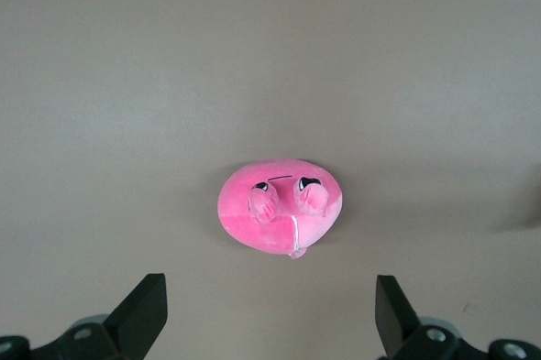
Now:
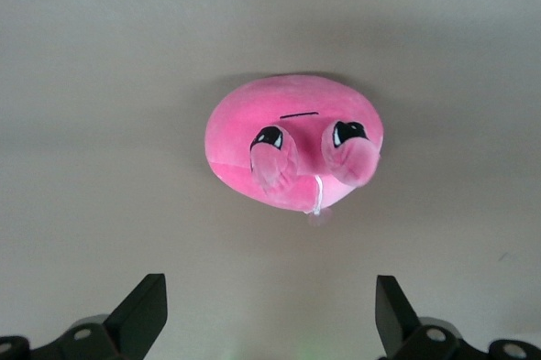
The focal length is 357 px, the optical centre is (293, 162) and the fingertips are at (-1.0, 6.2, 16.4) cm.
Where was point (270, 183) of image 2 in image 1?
[259, 210]
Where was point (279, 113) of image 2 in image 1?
[267, 177]
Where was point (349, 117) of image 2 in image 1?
[312, 177]
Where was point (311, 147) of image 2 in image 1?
[287, 195]
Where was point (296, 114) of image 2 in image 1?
[278, 177]
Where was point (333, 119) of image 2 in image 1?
[300, 177]
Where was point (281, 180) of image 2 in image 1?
[266, 208]
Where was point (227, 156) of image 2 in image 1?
[233, 209]
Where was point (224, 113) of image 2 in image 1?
[231, 181]
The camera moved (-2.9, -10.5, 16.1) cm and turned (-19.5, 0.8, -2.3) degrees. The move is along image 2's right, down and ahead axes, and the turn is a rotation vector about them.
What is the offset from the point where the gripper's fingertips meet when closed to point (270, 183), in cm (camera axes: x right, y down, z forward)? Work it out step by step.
Match in image 1: (259, 210)
Lens distortion: small
Without the rotation = (259, 210) rotated by (19.5, -0.8, 2.3) degrees = (254, 86)
Disparity in y = 86 - 183 = -97 px
Pixels from centre = 86 - 162 = -76 px
Depth = (focal length * move down - pixels from centre * move ahead) / disparity = (357 * (-10.5) - (-76) * 16.1) / (-97) = (-3748.5 - (-1223.6)) / (-97) = -2524.9 / (-97) = 26.0 cm
Right of the camera = (x - centre x) * depth / focal length = (270 - 293) * 26.0 / 357 = -1.7 cm
Down from the camera = (y - centre y) * depth / focal length = (183 - 162) * 26.0 / 357 = 1.5 cm
From the fingertips = (right, down, depth) - fingertips = (-1.7, 1.5, 26.0) - (-1.0, 6.2, 16.4) = (-0.7, -4.7, 9.6) cm
Between the fingers? no
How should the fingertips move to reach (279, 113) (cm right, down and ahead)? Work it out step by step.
Match in image 1: (267, 177)
Lens distortion: small
Without the rotation = (267, 177) rotated by (19.5, -0.8, 2.3) degrees = (263, 51)
Disparity in y = 51 - 113 = -62 px
Pixels from centre = 51 - 162 = -111 px
Depth = (focal length * move down - pixels from centre * move ahead) / disparity = (357 * (-10.5) - (-111) * 16.1) / (-62) = (-3748.5 - (-1787.1)) / (-62) = -1961.4 / (-62) = 31.6 cm
Right of the camera = (x - centre x) * depth / focal length = (279 - 293) * 31.6 / 357 = -1.2 cm
Down from the camera = (y - centre y) * depth / focal length = (113 - 162) * 31.6 / 357 = -4.3 cm
From the fingertips = (right, down, depth) - fingertips = (-1.2, -4.3, 31.6) - (-1.0, 6.2, 16.4) = (-0.2, -10.5, 15.2) cm
Between the fingers? no
